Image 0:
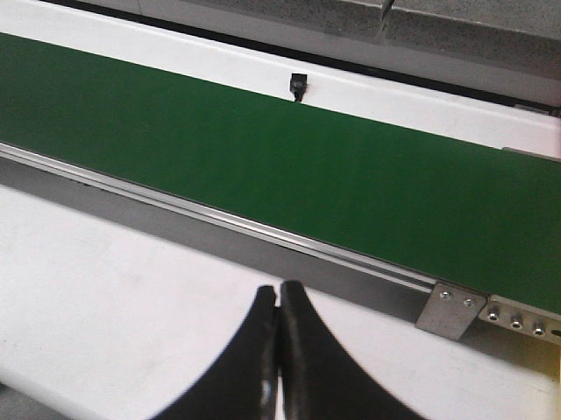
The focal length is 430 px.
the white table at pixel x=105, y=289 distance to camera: 36.9 centimetres.
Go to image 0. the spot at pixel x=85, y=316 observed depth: 35.3 centimetres.
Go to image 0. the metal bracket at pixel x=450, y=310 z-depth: 30.9 centimetres.
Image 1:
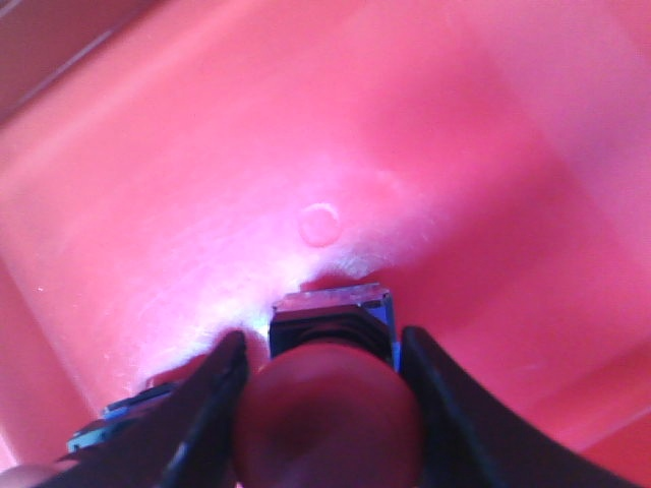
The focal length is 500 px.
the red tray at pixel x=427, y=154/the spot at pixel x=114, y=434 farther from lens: The red tray at pixel x=427, y=154.
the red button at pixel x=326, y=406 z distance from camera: 8.4 centimetres.
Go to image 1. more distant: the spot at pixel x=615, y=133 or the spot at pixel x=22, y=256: The spot at pixel x=22, y=256.
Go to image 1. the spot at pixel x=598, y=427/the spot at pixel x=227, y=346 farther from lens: The spot at pixel x=598, y=427.
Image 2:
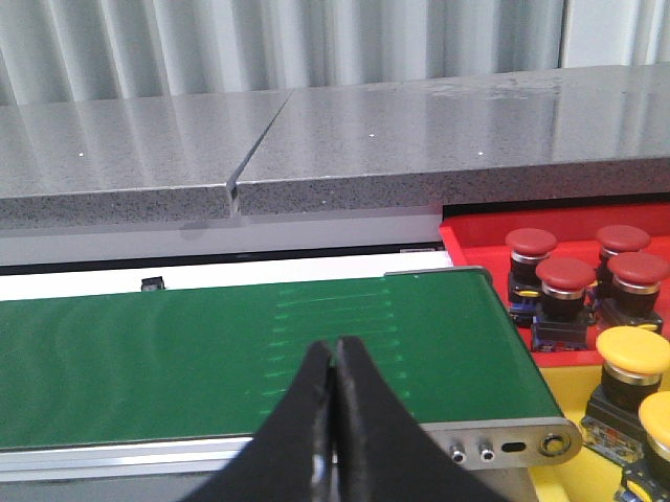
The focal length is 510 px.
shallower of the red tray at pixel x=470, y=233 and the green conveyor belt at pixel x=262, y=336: The green conveyor belt.
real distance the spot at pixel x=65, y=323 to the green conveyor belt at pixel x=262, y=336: 14.4 centimetres.
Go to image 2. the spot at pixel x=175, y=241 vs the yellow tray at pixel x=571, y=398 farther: The spot at pixel x=175, y=241.
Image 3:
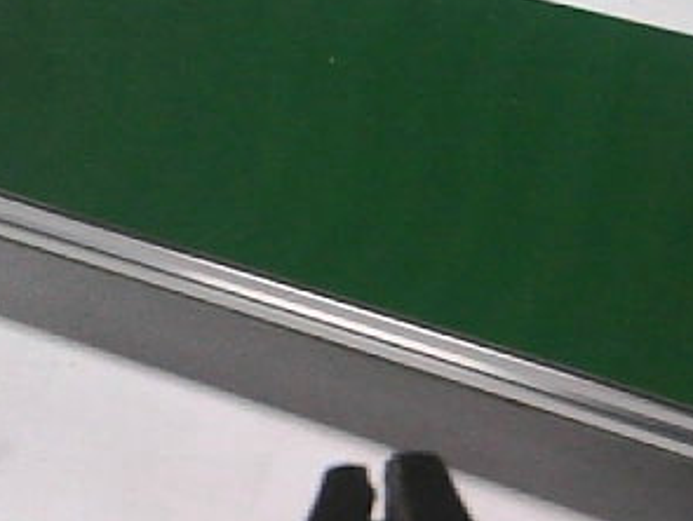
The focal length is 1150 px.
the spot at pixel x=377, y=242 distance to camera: 33.6 centimetres.
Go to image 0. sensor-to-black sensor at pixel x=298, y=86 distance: 53.3 centimetres.
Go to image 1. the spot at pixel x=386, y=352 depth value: 11.2 centimetres.
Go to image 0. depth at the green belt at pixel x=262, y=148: 37.8 centimetres.
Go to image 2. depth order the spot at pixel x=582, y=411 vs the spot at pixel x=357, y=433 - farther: The spot at pixel x=582, y=411.
